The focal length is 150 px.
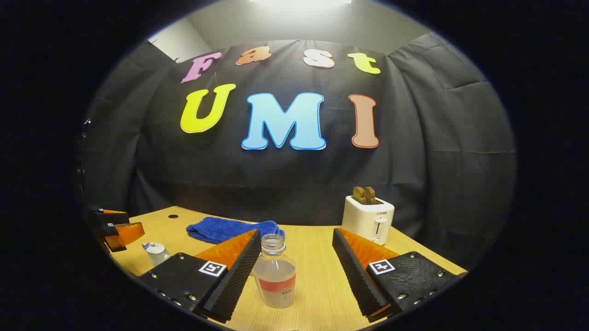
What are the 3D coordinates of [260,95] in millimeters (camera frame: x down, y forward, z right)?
(-417, 638, -172)

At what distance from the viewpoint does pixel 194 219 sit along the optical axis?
54.1 cm

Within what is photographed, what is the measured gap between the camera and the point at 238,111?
64.2 centimetres

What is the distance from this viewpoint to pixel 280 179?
619 mm

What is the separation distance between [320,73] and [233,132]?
576 millimetres

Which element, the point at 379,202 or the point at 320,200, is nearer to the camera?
the point at 379,202

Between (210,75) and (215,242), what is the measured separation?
41.68 inches

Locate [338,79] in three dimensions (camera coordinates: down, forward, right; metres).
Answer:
(-0.539, 0.628, 0.232)

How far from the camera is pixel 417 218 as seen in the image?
52.4 centimetres

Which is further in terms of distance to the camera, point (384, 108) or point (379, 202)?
point (384, 108)

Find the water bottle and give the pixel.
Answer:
(275,271)

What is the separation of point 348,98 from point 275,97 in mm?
354

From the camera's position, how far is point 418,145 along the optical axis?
1.823ft

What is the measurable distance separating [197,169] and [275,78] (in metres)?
0.68

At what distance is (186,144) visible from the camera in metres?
0.63

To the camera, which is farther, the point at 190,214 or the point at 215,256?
the point at 190,214

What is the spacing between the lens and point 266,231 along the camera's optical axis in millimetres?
448

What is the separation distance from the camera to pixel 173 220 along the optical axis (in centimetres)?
47.7
